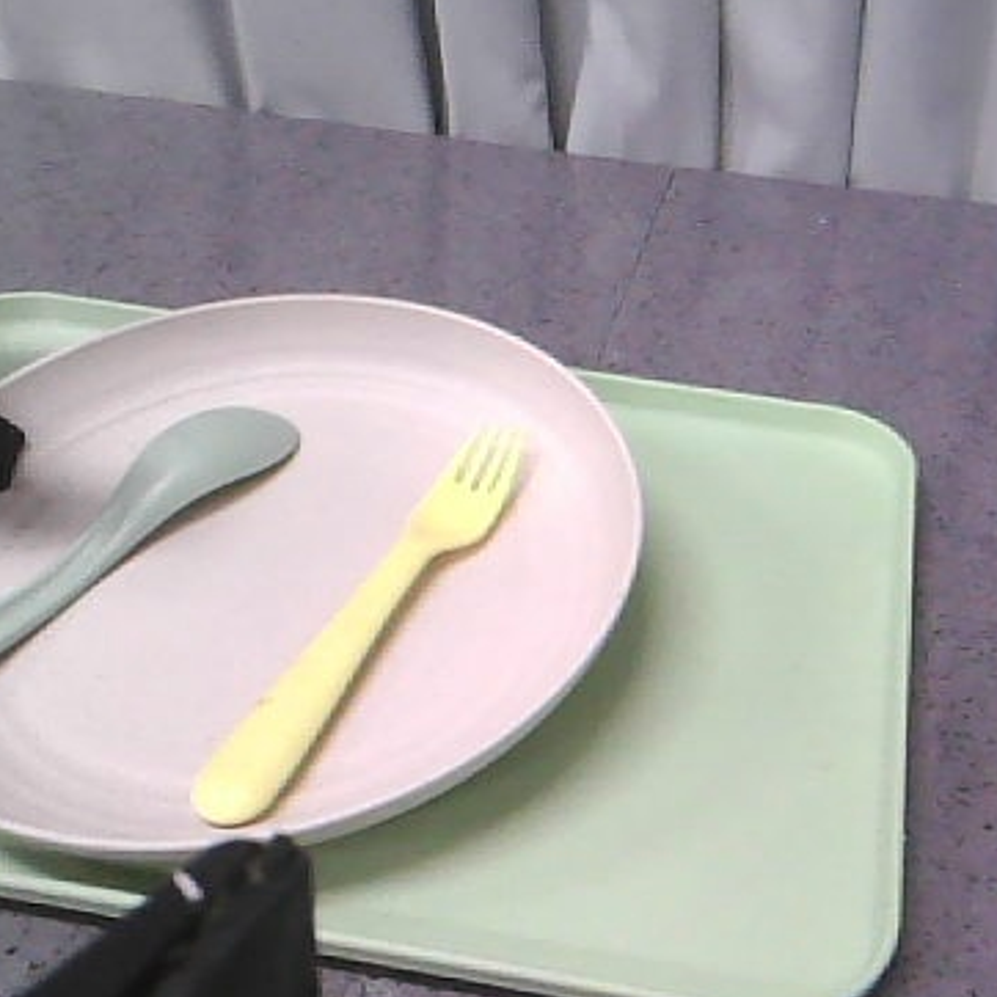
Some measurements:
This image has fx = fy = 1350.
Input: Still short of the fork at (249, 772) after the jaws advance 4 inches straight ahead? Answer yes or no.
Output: yes
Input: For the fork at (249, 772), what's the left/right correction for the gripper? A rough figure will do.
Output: Should be 5 inches to the left.
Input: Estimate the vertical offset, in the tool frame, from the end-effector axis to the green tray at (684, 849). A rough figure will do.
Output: Shift 5 inches down.
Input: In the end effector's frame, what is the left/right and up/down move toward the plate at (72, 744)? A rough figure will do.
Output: Move the gripper 7 inches to the left and 4 inches down.
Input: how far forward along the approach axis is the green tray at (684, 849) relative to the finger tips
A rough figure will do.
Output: 8 inches forward.
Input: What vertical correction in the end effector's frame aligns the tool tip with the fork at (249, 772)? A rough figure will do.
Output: The up/down offset of the fork at (249, 772) from the tool axis, in the tool frame, is 4 inches down.
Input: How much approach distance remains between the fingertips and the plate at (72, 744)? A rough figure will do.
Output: 9 inches or so.
